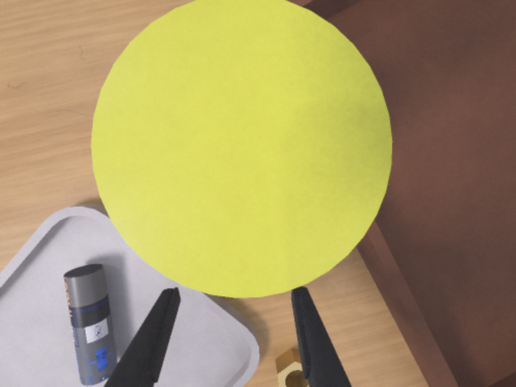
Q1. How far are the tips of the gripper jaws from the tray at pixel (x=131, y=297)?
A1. roughly 0.084 m

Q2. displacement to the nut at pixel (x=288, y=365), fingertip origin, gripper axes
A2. right 0.033 m / down 0.073 m / back 0.002 m

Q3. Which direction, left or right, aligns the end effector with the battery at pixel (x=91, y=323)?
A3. left

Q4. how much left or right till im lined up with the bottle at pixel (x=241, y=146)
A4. right 0.009 m

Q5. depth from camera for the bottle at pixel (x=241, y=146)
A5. roughly 0.025 m

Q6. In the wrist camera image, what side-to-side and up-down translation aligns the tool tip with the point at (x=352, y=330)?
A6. right 0.082 m / down 0.065 m

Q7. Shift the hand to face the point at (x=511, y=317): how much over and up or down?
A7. right 0.202 m / down 0.060 m

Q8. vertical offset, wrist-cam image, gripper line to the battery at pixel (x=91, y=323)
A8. down 0.029 m

